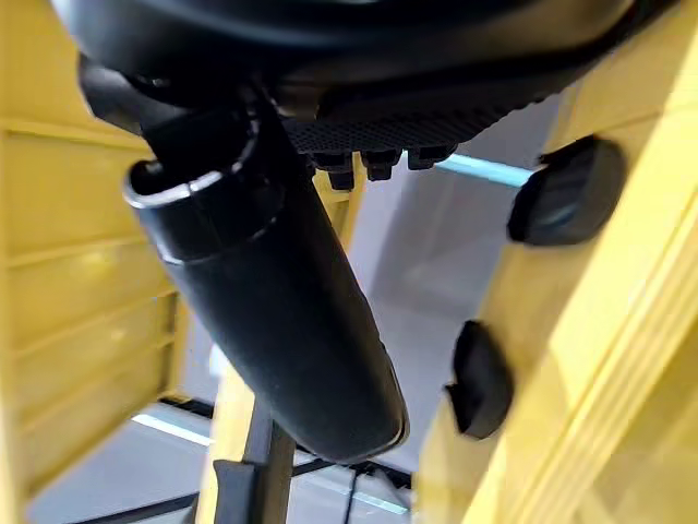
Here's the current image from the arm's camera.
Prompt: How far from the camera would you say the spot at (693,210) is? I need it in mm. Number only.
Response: 126

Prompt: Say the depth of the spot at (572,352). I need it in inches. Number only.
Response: 7.1

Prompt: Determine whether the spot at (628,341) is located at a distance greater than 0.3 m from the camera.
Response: nope

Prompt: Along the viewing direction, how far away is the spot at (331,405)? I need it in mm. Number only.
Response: 74

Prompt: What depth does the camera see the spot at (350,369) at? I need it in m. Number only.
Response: 0.072

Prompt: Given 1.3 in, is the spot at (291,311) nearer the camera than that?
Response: nope

